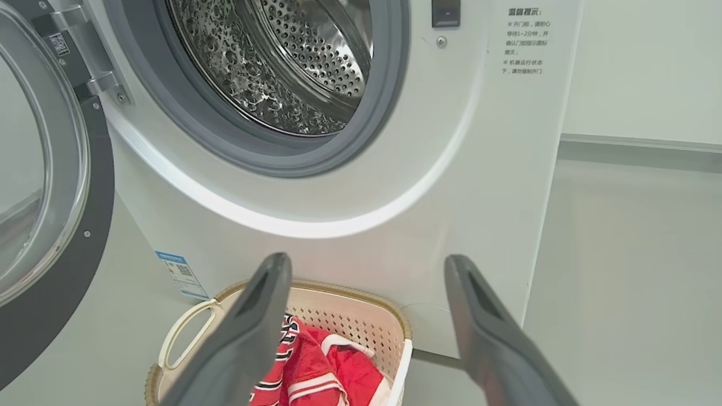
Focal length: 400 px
Along the camera's viewing axis, point (381, 219) is 16 inches out.
Looking through the camera, the metal hinge at (83, 45) is about 17 inches away.
From the lens, the grey skirting strip at (648, 144) is about 33 inches away.
The distance from the metal hinge at (83, 45) to point (718, 257) is 37 inches.
The distance from the camera to point (446, 104) is 14 inches.
Point (34, 383) and point (716, 164) differ in depth, and the closer of them is point (34, 383).
